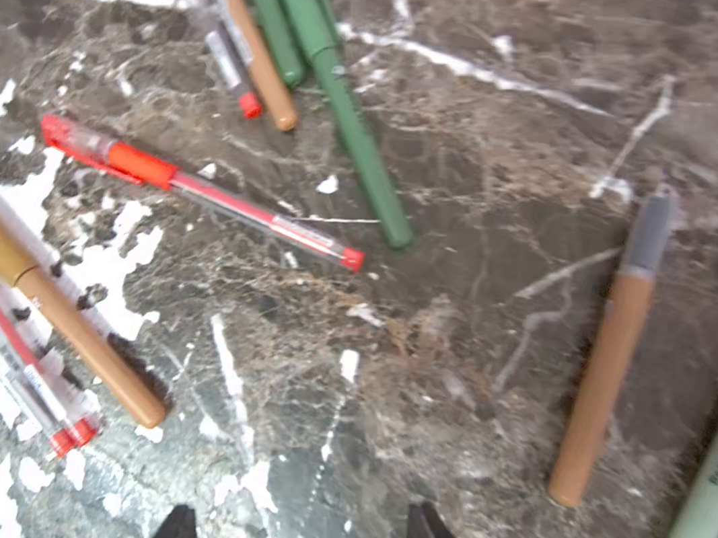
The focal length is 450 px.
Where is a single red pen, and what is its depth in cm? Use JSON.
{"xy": [200, 191], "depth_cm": 18.8}
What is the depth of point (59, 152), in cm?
20.5
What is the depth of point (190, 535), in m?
0.085
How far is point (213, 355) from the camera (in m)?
0.187
